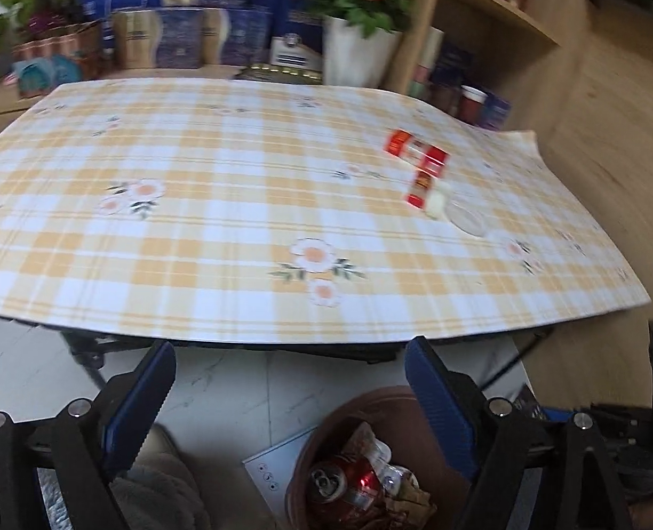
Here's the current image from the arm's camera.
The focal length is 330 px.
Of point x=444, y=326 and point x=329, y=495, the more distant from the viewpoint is point x=329, y=495.
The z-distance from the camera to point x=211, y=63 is 28 in.
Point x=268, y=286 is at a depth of 9 in.
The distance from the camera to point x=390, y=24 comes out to 19 in.
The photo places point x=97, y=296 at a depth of 7 in.
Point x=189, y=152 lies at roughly 13 in from the camera.
